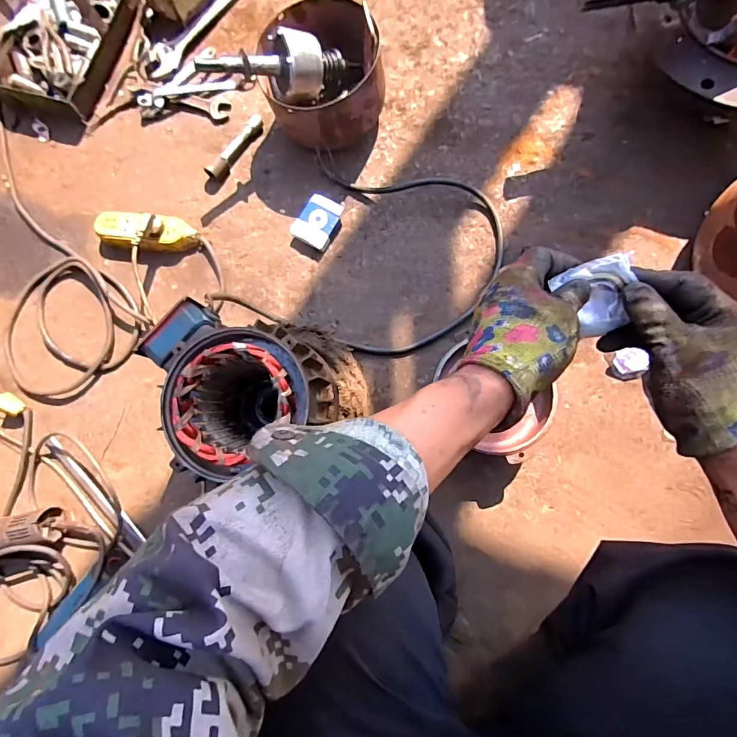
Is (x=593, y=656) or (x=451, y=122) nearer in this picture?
(x=593, y=656)

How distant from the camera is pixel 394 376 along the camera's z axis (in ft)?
2.309

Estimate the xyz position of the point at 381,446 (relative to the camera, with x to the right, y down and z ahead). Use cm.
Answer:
(0.8, 4.7, 25.0)

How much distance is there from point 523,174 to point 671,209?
0.245 m

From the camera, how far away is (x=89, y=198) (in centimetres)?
80.1

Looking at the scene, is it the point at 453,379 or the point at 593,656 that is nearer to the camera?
the point at 453,379

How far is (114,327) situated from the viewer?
2.441 feet

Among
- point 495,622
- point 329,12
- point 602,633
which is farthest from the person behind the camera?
point 329,12

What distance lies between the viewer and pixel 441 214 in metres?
0.733

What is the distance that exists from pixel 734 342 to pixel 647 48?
1.950 feet

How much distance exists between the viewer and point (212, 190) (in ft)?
2.559

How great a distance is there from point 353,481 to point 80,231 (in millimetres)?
850

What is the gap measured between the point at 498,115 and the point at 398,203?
0.801ft

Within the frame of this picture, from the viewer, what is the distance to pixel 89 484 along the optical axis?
0.723 metres

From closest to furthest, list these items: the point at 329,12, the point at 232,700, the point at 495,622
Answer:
the point at 232,700
the point at 495,622
the point at 329,12

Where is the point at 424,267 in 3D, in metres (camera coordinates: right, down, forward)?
(0.097, -0.175, 0.724)

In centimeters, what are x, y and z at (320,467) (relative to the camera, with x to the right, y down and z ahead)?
(-2.7, 5.5, 22.9)

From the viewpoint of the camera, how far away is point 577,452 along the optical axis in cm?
65.1

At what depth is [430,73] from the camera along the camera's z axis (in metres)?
0.775

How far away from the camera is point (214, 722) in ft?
0.567

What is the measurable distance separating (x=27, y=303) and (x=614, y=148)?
1.085 metres

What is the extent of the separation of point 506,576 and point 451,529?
105 millimetres

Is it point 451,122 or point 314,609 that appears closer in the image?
point 314,609
